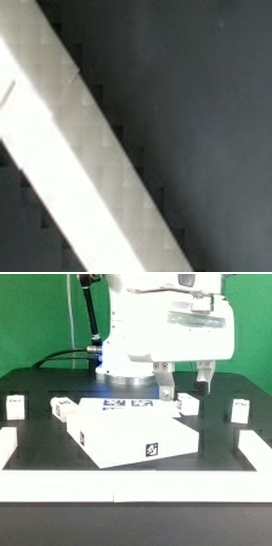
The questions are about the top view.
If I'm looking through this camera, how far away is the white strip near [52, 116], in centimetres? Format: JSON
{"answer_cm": 16.4}
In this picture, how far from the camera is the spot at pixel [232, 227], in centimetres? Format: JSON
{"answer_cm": 18.7}
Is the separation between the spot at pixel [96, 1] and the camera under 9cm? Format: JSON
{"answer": false}
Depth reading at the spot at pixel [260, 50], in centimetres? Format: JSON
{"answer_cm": 16.6}
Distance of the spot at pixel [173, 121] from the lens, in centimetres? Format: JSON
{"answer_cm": 18.1}
